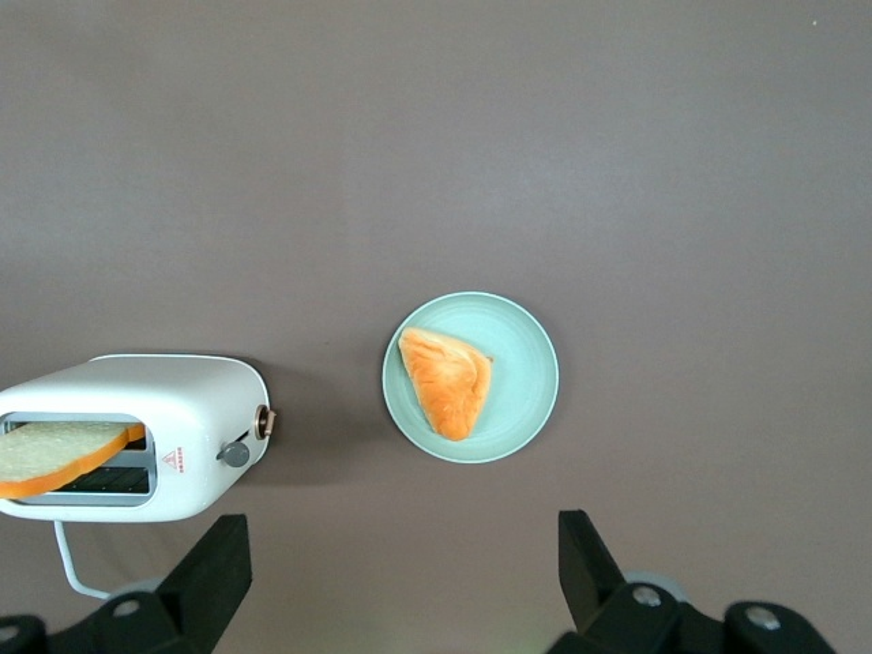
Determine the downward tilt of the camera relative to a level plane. approximately 82°
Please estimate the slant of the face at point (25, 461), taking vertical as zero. approximately 11°
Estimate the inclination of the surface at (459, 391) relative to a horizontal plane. approximately 20°
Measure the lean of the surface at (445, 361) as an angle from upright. approximately 76°
